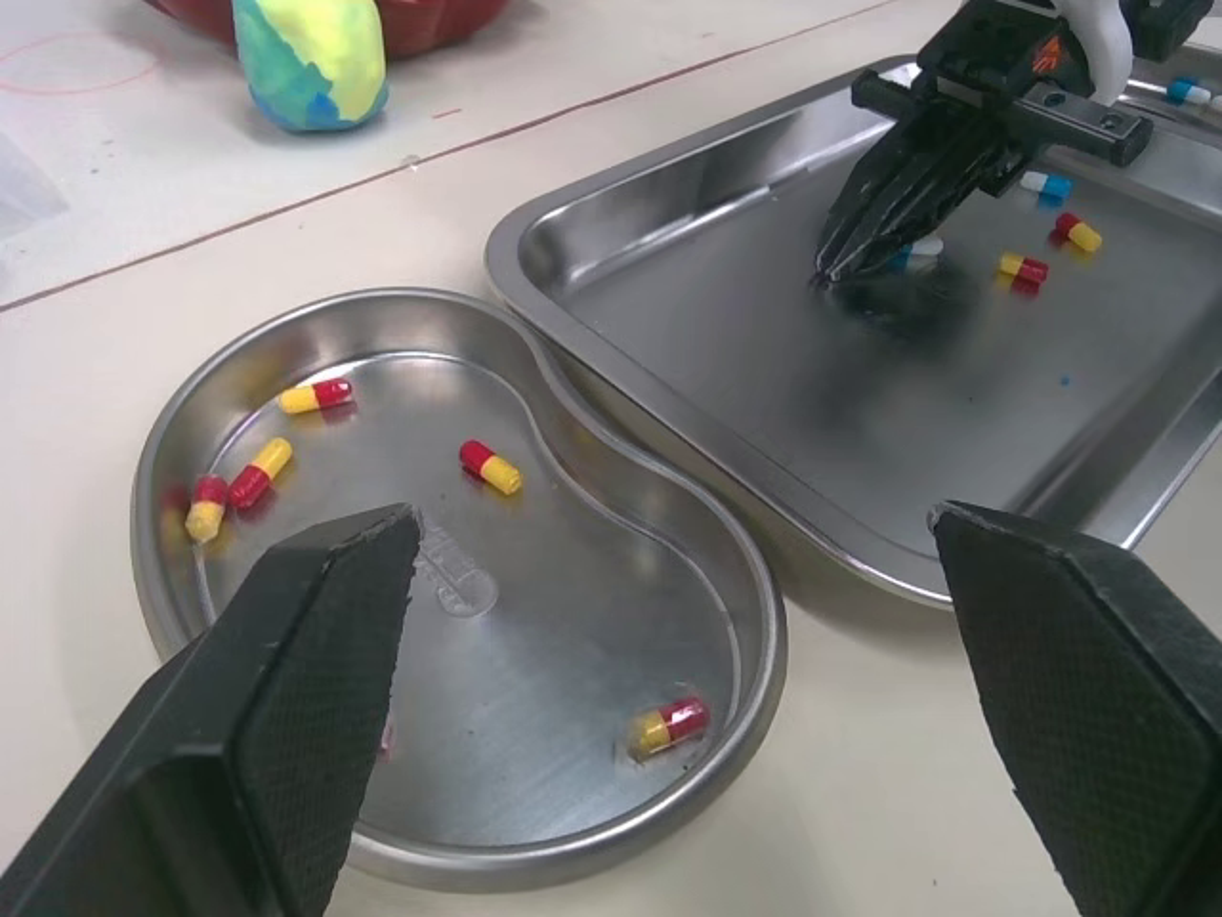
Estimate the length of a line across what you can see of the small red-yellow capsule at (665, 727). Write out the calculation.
Real size ≈ 1.8 cm
Opposite edges: (629, 742), (707, 710)
Size in pixels = √((707 - 629)² + (742 - 710)²) = 84 px
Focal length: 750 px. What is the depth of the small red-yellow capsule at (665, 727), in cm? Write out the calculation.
Distance = focal length · real size / size in pixels = 750 · 1.8 / 84 = 16.1 cm
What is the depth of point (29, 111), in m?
0.351
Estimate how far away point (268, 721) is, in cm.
6.0
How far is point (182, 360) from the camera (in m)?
0.234
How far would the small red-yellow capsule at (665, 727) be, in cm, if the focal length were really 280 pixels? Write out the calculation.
Distance = focal length · real size / size in pixels = 280 · 1.8 / 84 = 6.0 cm
